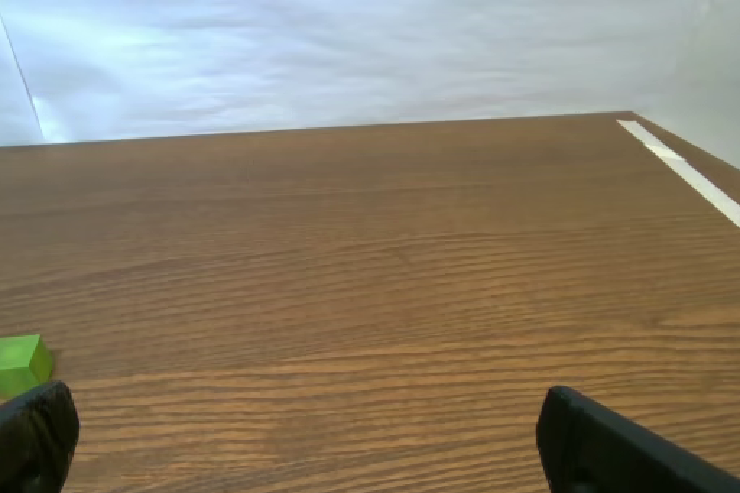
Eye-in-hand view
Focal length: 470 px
Question: After a 20 cm push forward along its pointing axis, is the end effector still shy of the green cube?
Answer: no

Question: Relative to where the hand is now, is the green cube left or right?
Answer: left

